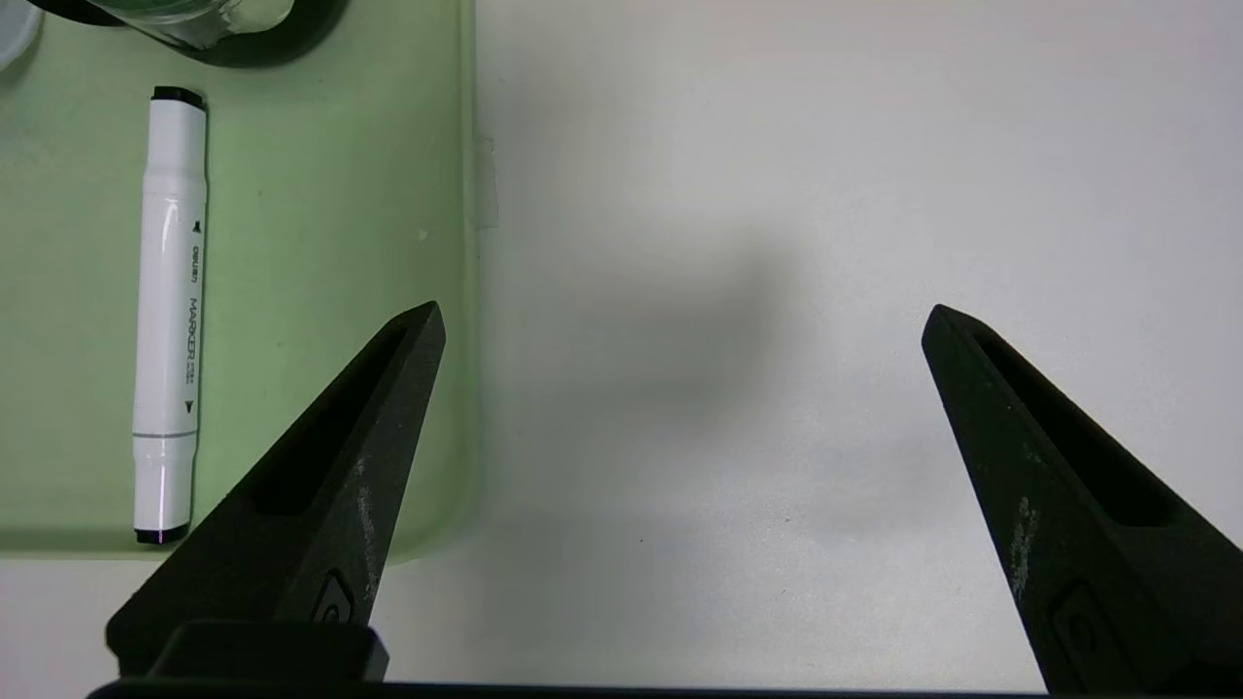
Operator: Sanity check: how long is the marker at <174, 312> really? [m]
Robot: 0.151 m
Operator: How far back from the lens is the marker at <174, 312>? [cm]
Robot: 20.7 cm
